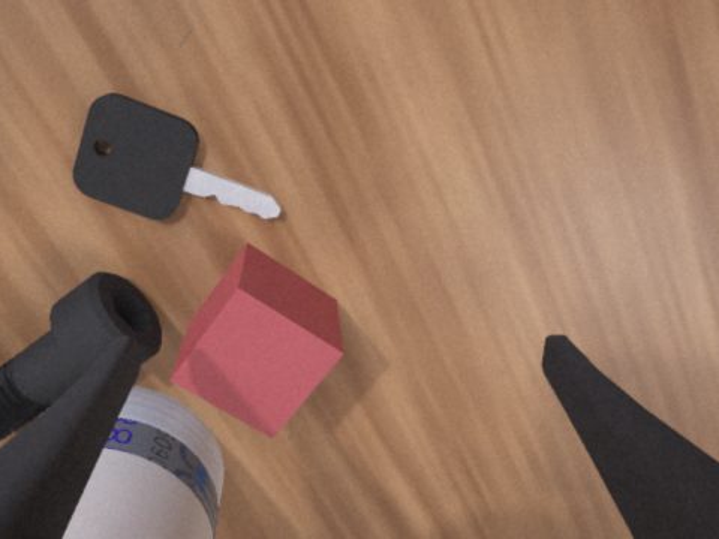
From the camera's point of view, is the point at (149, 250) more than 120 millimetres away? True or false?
true
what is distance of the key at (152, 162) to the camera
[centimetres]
15.2 centimetres
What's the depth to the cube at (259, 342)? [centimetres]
14.5 centimetres
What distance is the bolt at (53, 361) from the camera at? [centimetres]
15.2 centimetres
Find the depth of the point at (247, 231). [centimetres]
16.5 centimetres
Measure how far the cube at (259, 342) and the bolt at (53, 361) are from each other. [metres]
0.052 metres
